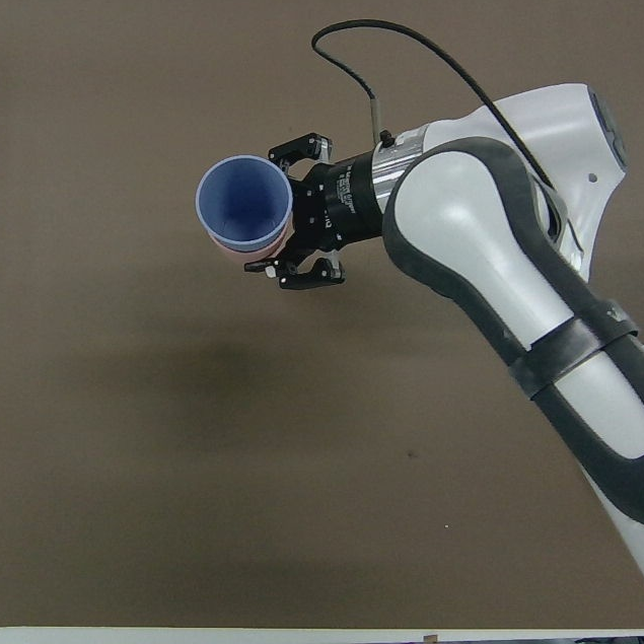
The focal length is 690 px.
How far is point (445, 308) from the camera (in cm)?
85.3
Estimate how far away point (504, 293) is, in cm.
39.3
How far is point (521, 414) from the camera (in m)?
0.842
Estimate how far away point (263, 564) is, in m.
0.818
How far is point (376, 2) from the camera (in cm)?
89.6
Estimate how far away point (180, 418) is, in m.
0.842
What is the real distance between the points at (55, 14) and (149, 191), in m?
0.262
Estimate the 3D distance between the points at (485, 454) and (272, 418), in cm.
26.1
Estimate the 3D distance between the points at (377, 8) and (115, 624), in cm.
82.1
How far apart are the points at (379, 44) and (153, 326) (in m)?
0.459
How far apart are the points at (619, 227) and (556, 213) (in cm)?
48.2
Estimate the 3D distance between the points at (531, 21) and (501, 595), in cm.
71.0
